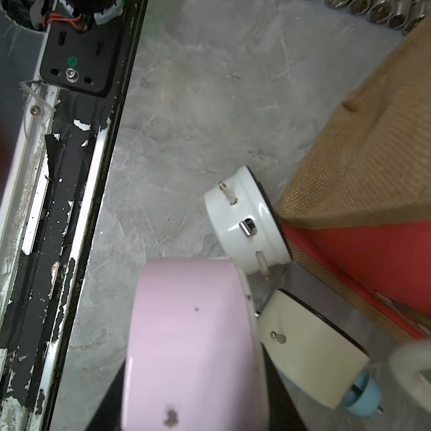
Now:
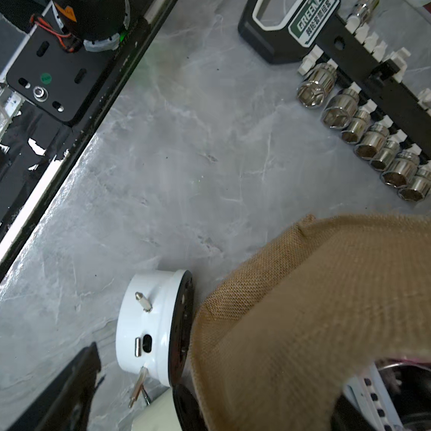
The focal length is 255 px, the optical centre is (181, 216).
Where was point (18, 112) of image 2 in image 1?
[58, 100]
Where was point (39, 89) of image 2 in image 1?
[70, 70]
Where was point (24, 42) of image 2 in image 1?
[45, 40]
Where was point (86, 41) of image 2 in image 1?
[96, 14]
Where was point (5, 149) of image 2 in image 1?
[57, 136]
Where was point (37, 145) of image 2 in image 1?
[82, 123]
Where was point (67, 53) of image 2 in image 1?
[82, 33]
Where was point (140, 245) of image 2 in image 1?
[198, 178]
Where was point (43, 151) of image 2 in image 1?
[88, 126]
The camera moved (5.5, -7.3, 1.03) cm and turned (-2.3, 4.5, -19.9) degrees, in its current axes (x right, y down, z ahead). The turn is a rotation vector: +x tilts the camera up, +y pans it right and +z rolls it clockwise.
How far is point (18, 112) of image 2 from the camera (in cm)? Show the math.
Match in image 1: (58, 100)
Lens distortion: small, but non-square pixels can throw off triangulation
Depth ≈ 24.7 cm
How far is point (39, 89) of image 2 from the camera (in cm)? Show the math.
Match in image 1: (70, 70)
Lens distortion: small, but non-square pixels can throw off triangulation
Depth ≈ 23.7 cm
